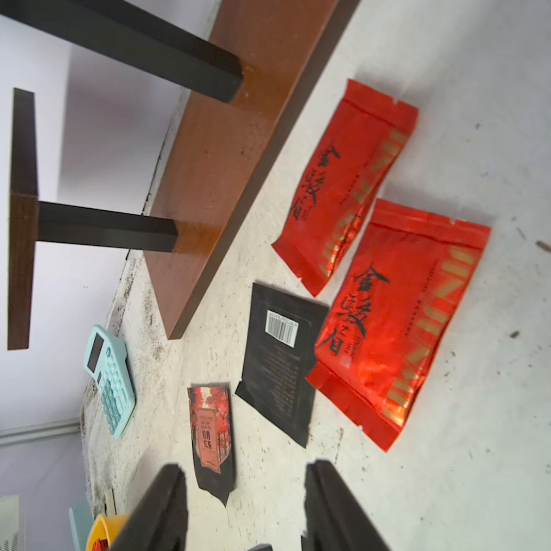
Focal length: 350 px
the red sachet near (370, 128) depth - 0.182 m
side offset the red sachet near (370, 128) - 0.065 m to the right
